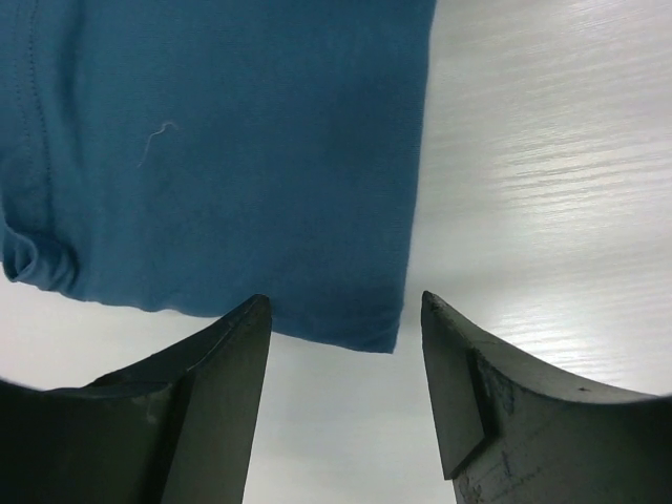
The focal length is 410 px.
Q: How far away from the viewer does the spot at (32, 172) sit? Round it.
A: approximately 19 cm
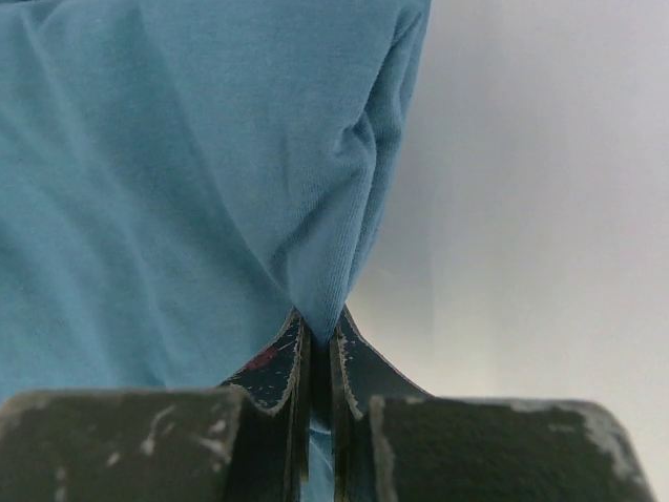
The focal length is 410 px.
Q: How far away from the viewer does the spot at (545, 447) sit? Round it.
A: approximately 3 cm
